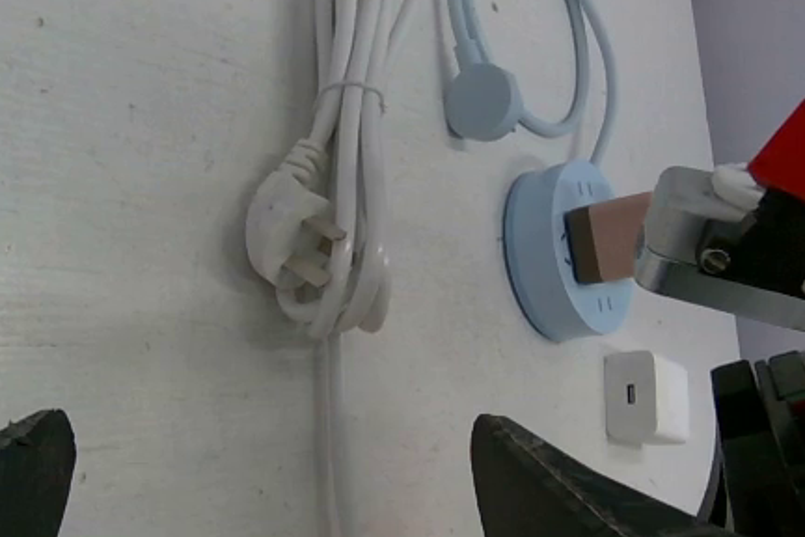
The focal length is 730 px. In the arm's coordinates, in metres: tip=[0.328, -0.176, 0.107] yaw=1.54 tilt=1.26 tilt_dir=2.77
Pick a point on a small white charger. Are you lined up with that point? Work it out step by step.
Small white charger: at (647, 386)
Going straight down, the gripper lands at: (58, 454)
Gap right in the image ≈ 0.365 m
Gap up in the image ≈ 0.059 m
Image right, in the arm's axes = (cos(yaw), sin(yaw)) = (cos(1.54), sin(1.54)) = (0.031, 1.000)
Image up, in the arm's axes = (-sin(yaw), cos(yaw)) = (-1.000, 0.031)
Move = gap right · image right + gap up · image up = 0.365 · (0.031, 1.000) + 0.059 · (-1.000, 0.031) = (-0.048, 0.367) m
New position = tip + move = (0.328, -0.176) + (-0.048, 0.367) = (0.280, 0.191) m
Length of the move = √((-0.048)² + 0.367²) = 0.370 m
Lined up (within 0.02 m)? 0.370 ≥ 0.02, so no
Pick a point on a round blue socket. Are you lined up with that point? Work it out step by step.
Round blue socket: at (563, 308)
Going straight down, the gripper lands at: (58, 454)
Gap right in the image ≈ 0.263 m
Gap up in the image ≈ 0.090 m
Image right, in the arm's axes = (cos(yaw), sin(yaw)) = (cos(1.54), sin(1.54)) = (0.031, 1.000)
Image up, in the arm's axes = (-sin(yaw), cos(yaw)) = (-1.000, 0.031)
Move = gap right · image right + gap up · image up = 0.263 · (0.031, 1.000) + 0.090 · (-1.000, 0.031) = (-0.082, 0.266) m
New position = tip + move = (0.328, -0.176) + (-0.082, 0.266) = (0.246, 0.090) m
Length of the move = √((-0.082)² + 0.266²) = 0.278 m
Lined up (within 0.02 m)? 0.278 ≥ 0.02, so no
